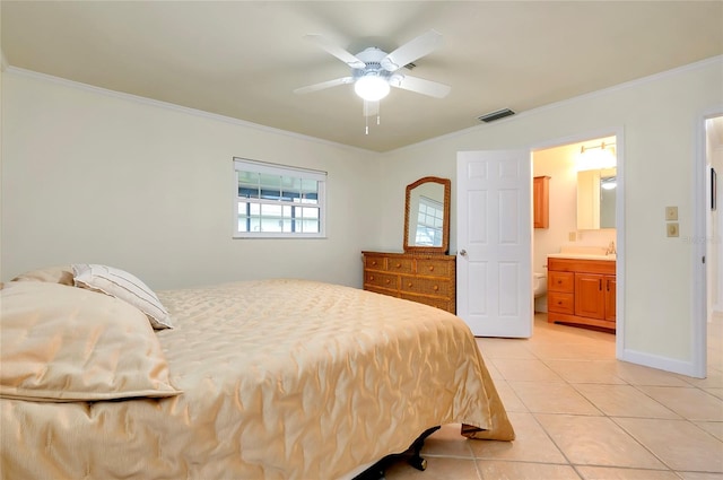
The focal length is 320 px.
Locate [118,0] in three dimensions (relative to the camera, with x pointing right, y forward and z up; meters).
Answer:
(-1.35, 1.79, 1.33)

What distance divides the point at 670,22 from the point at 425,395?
8.51ft

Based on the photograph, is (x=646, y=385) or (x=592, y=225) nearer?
(x=646, y=385)

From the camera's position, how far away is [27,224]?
2539 millimetres

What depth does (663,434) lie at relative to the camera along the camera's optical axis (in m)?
1.73

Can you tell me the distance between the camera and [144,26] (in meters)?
2.00

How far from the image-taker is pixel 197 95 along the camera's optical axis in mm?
2934

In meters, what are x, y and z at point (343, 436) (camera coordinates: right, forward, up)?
(-0.06, 1.11, -0.67)

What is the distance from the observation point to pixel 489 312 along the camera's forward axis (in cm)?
352

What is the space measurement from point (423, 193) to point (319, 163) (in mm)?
1459

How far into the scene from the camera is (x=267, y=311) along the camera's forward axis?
1666mm

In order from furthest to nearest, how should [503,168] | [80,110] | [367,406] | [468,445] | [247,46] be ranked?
[503,168] > [80,110] > [247,46] > [468,445] > [367,406]

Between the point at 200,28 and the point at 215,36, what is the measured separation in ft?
0.31

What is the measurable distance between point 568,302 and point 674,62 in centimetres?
261

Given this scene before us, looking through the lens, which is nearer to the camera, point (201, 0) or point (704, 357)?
point (201, 0)

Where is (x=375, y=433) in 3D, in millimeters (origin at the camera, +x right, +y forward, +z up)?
(52, 1194, -715)

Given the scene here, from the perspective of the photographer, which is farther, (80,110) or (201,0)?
(80,110)

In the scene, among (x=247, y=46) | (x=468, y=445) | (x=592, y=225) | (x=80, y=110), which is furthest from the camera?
(x=592, y=225)

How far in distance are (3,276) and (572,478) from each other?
154 inches

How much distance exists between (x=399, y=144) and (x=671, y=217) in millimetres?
2969

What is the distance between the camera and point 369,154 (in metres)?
4.85

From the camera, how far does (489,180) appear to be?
3.55m

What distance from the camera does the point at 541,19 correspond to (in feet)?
6.29
